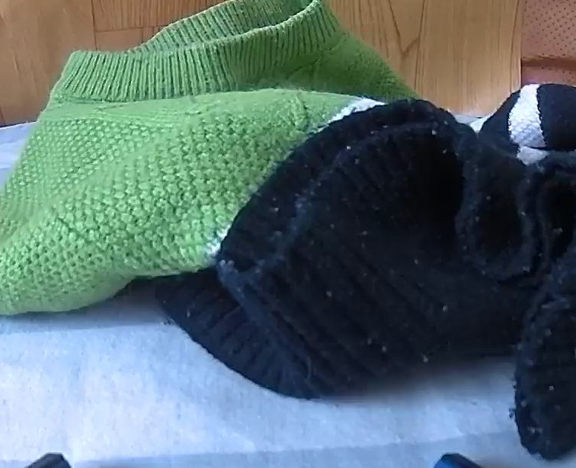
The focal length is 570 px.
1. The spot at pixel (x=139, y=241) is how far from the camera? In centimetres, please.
16.7
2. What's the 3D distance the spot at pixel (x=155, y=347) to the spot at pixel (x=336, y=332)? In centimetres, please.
6.7
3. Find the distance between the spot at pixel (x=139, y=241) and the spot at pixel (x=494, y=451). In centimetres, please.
12.3
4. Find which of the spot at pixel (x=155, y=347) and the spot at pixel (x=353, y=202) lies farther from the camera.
spot at pixel (x=155, y=347)
